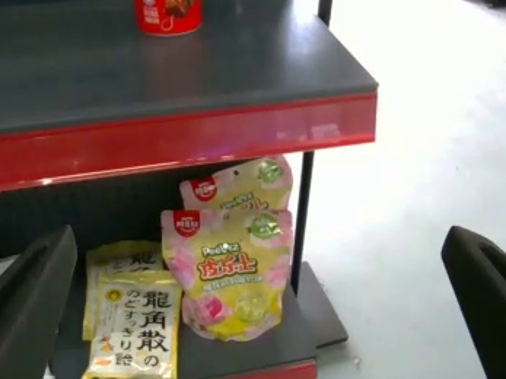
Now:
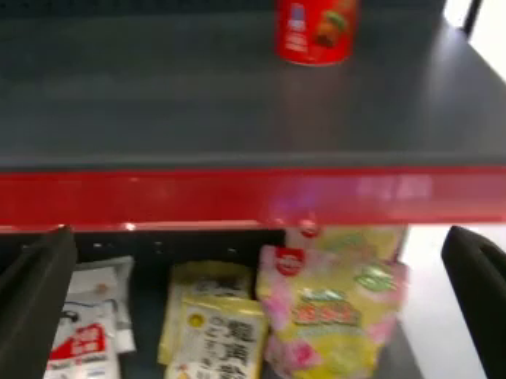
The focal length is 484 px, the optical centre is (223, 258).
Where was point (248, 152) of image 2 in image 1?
[106, 107]
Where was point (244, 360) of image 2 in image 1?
[162, 324]
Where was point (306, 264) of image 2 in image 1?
[202, 223]
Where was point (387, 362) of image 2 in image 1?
[291, 306]
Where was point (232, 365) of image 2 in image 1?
[152, 330]
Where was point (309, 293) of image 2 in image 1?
[209, 249]
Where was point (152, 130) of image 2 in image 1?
[20, 99]
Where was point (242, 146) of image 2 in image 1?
[101, 103]
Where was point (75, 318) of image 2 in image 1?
out of view
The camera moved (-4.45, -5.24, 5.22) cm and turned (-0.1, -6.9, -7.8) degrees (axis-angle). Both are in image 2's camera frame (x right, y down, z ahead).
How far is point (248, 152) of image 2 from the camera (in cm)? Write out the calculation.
Match in image 1: (106, 107)
Lens distortion: small
With the camera's turn undone = (106, 107) rotated by (0.1, 6.9, 7.8) degrees = (187, 99)
Shift in x = 187 − 248 = -61 px
Pixels from centre = 187 − 223 = -36 px
Depth = (focal length × move right − pixels from centre × move ahead) ÷ shift = (484 × (-4.45) − (-36) × 5.22) ÷ (-61) = (-2153.8 − (-187.92)) ÷ (-61) = -1965.88 ÷ (-61) = 32.2 cm
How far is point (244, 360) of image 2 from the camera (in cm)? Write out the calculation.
Match in image 1: (162, 324)
Lens distortion: small
With the camera's turn undone = (162, 324) rotated by (0.1, 6.9, 7.8) degrees = (212, 318)
Shift in y = 318 − 360 = -42 px
Pixels from centre = 318 − 258 = 60 px
Depth = (focal length × move down − pixels from centre × move ahead) ÷ shift = (484 × (-5.24) − 60 × 5.22) ÷ (-42) = (-2536.16 − 313.2) ÷ (-42) = -2849.36 ÷ (-42) = 67.8 cm
